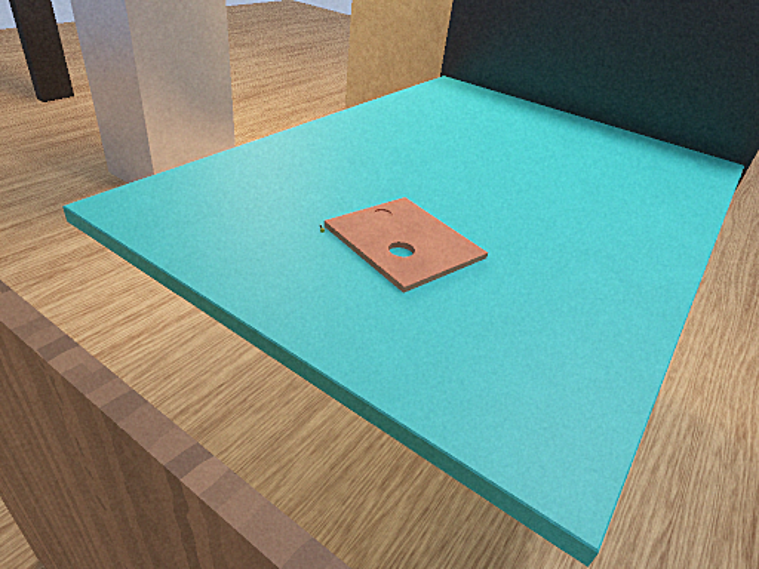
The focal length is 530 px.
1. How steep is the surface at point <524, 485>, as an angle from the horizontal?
Approximately 0 degrees.
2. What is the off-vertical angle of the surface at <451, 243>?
Approximately 90 degrees.
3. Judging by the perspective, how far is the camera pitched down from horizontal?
Approximately 37 degrees.
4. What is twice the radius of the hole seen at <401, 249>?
Approximately 4.0 centimeters.
